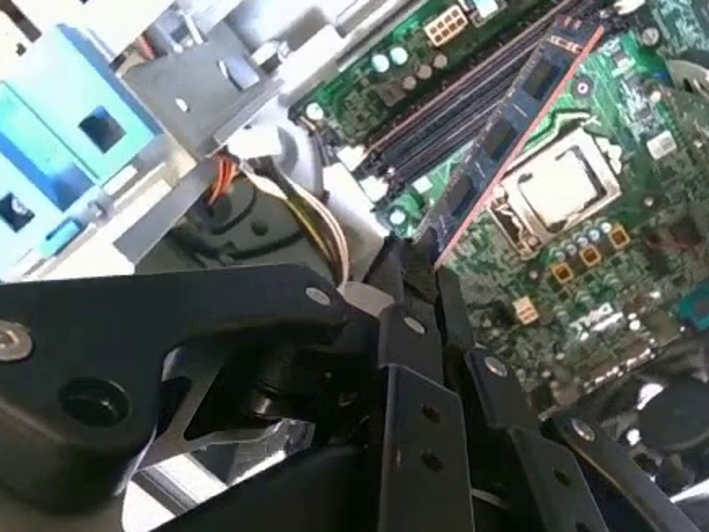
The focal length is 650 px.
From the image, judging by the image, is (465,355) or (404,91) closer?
(465,355)

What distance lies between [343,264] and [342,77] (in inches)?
3.95

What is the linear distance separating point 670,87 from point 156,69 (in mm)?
236

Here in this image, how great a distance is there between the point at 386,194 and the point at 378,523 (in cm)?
28.8

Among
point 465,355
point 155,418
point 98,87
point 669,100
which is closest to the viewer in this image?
point 155,418

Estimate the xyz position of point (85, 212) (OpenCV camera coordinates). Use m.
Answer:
(-0.088, -0.017, 0.219)

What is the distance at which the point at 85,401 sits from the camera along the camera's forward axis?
7.1 cm

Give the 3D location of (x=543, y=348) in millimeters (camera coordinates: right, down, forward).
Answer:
(119, 52, 395)

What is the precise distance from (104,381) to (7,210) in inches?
6.68

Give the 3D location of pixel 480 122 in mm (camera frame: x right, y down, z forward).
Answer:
(66, -74, 336)

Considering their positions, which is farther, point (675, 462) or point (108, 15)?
point (675, 462)

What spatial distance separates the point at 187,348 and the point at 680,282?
1.170 ft

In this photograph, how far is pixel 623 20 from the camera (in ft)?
1.00

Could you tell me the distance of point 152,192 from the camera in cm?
20.9

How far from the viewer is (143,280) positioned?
0.09 meters

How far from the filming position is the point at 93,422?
68 millimetres

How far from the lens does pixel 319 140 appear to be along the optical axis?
13.74 inches

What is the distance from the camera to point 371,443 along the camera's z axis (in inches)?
3.30

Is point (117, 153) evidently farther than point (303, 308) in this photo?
Yes

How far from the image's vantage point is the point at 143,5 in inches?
7.58

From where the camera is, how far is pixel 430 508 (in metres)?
0.07

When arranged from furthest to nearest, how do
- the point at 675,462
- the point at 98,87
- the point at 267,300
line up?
the point at 675,462, the point at 98,87, the point at 267,300

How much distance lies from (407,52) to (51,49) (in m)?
0.18
